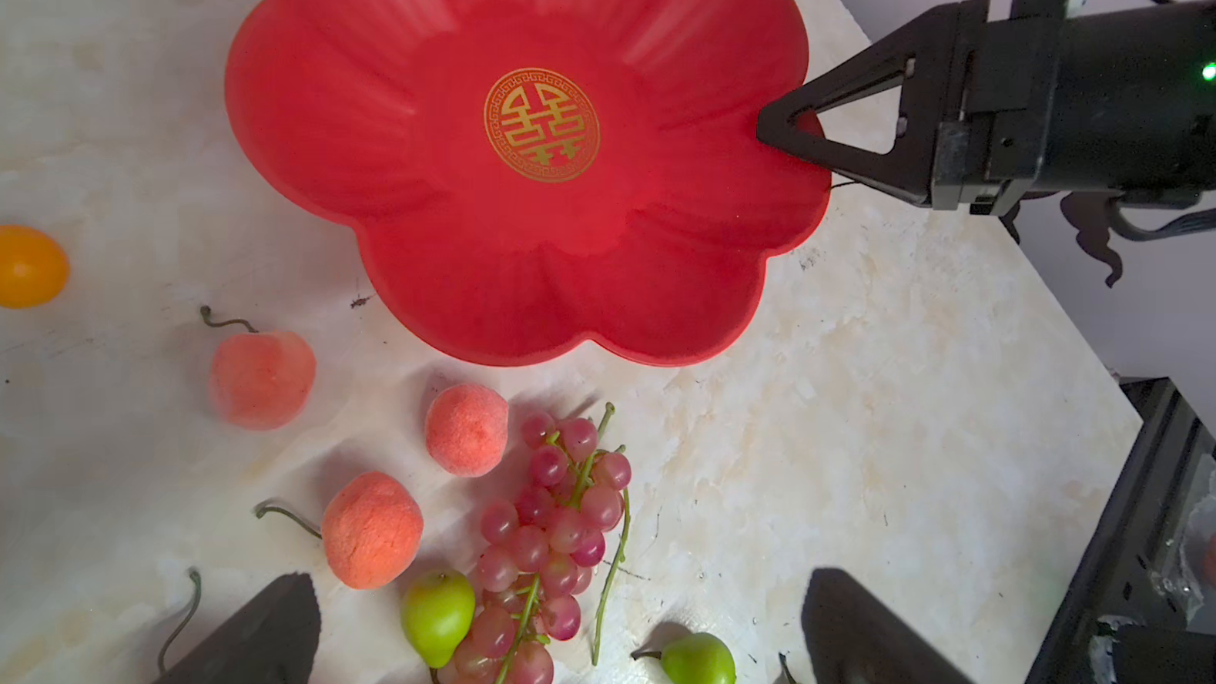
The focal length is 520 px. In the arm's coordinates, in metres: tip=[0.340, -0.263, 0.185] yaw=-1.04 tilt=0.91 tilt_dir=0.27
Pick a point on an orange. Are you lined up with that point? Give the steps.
Orange: pixel (11, 259)
Where the gripper would land if lowered straight down: (441, 570)
Error right in the picture: about -0.180 m
Error up in the picture: about 0.108 m
Picture right, in the arm's axes = (cos(yaw), sin(yaw)) = (cos(-1.04), sin(-1.04)) = (0.506, -0.862)
Picture up, in the arm's axes = (-sin(yaw), cos(yaw)) = (0.862, 0.506)
Move = error right * picture right + error up * picture up = -0.180 * (0.506, -0.862) + 0.108 * (0.862, 0.506) = (0.002, 0.210) m
Goal = tip + move = (0.340, -0.263) + (0.002, 0.210) = (0.342, -0.053) m
Distance to move = sqrt(0.002^2 + 0.210^2) = 0.210 m
Lined up (within 0.02 m)? 0.210 >= 0.02, so no
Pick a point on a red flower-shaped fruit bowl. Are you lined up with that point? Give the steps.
Red flower-shaped fruit bowl: pixel (514, 51)
Where the gripper would land if lowered straight down: (441, 570)
Error right in the picture: about 0.011 m
Error up in the picture: about 0.228 m
Picture right, in the arm's axes = (cos(yaw), sin(yaw)) = (cos(-1.04), sin(-1.04)) = (0.506, -0.862)
Picture up, in the arm's axes = (-sin(yaw), cos(yaw)) = (0.862, 0.506)
Move = error right * picture right + error up * picture up = 0.011 * (0.506, -0.862) + 0.228 * (0.862, 0.506) = (0.202, 0.106) m
Goal = tip + move = (0.340, -0.263) + (0.202, 0.106) = (0.542, -0.157) m
Distance to move = sqrt(0.202^2 + 0.106^2) = 0.228 m
Lined up (within 0.02 m)? 0.228 >= 0.02, so no
